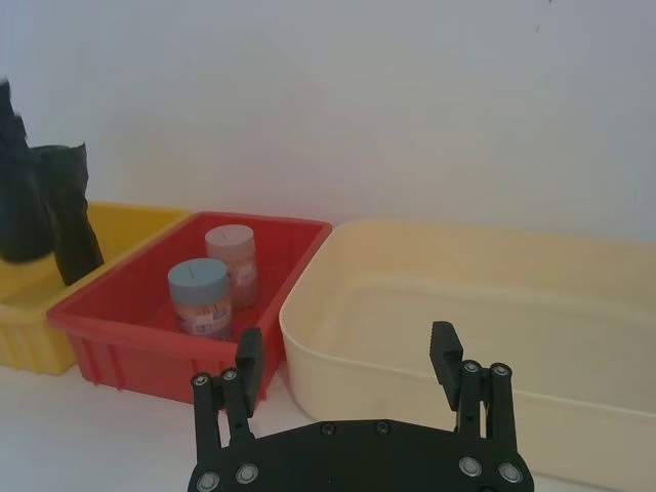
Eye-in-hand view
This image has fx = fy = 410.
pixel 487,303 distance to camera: 16 inches
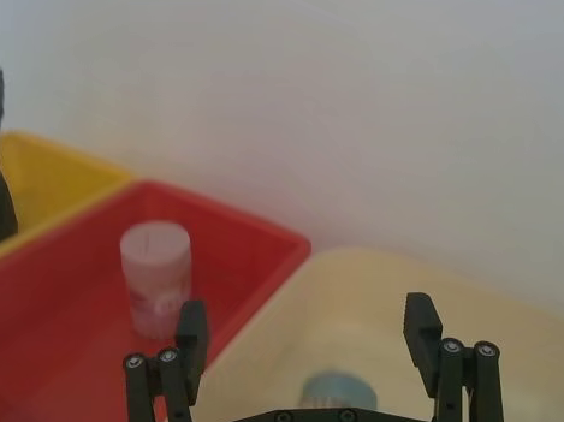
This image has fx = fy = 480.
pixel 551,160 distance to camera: 12 inches
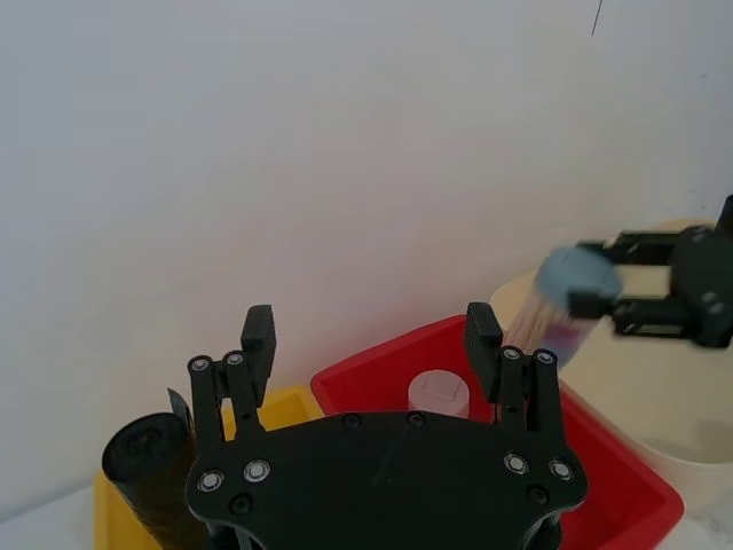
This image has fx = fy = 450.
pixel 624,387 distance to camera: 19 inches
